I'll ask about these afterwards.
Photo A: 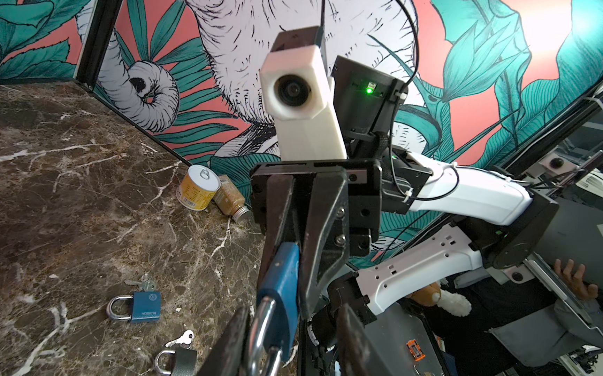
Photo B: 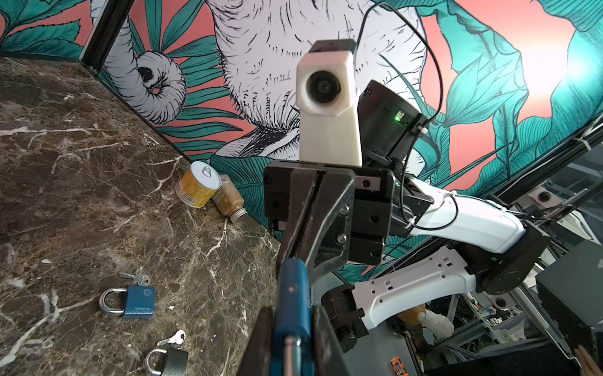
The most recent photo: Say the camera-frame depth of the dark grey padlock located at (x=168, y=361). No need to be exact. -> 287 millimetres.
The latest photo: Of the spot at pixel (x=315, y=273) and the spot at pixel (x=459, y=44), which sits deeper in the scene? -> The spot at pixel (x=459, y=44).
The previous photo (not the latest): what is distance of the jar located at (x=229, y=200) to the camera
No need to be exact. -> 548 millimetres.
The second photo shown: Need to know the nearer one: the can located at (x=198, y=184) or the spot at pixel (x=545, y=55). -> The can located at (x=198, y=184).
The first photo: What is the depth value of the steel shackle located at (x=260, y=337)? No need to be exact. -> 80 millimetres.
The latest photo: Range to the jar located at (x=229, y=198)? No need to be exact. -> 543 millimetres.
